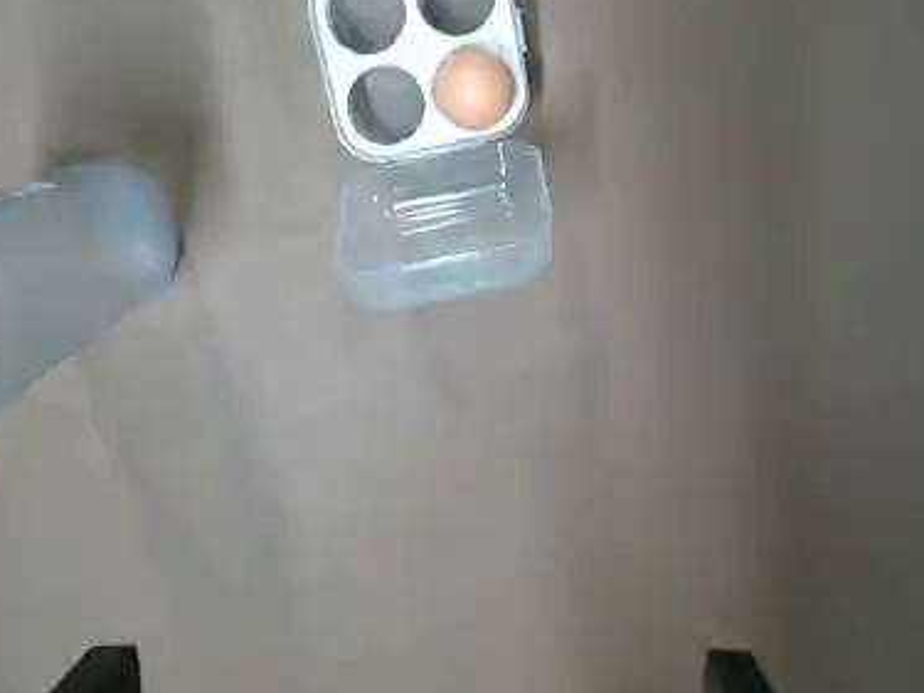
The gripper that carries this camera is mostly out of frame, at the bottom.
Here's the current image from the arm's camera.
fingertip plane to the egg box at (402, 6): 36.2 cm
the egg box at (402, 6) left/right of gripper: left
